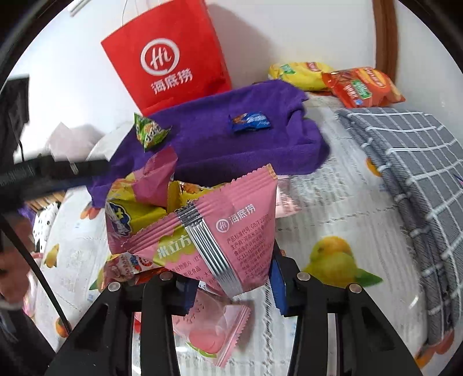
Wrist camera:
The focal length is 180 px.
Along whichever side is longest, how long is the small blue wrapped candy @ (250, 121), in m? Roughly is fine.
0.06 metres

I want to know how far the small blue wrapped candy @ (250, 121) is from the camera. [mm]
249 millimetres

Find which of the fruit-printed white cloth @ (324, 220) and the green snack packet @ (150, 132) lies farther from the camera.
the green snack packet

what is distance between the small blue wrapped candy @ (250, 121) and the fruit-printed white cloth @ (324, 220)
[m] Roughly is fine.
0.18 metres

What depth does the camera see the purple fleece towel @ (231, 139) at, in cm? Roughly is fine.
25 centimetres

